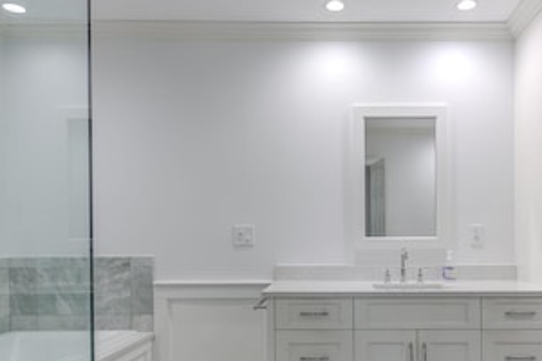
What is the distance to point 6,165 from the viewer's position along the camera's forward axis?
104cm

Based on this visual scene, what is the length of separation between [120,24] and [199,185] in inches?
42.8

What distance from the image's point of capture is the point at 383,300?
2709mm

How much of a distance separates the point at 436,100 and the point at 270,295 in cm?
163

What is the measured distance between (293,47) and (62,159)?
2.61m

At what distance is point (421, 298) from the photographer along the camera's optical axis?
270cm

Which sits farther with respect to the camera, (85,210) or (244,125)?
(244,125)

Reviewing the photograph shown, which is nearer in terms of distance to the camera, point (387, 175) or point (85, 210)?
point (85, 210)

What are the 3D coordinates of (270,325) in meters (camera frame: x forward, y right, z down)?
(2.71, 0.00, 0.73)

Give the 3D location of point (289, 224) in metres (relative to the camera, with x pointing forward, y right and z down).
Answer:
(3.44, 0.12, 0.29)

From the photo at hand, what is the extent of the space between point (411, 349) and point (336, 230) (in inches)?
37.4

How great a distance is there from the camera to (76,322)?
43.3 inches

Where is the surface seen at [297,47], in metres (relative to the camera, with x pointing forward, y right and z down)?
(3.55, 0.17, -0.80)

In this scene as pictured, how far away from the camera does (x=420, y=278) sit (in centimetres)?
313

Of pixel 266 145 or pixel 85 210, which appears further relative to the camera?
pixel 266 145

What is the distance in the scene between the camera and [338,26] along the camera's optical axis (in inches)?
137

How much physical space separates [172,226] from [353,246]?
113cm

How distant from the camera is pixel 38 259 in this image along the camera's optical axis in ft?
3.53

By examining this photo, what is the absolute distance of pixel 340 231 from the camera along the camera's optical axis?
340cm

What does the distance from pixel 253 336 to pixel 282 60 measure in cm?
171

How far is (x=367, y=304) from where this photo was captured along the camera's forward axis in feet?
8.91
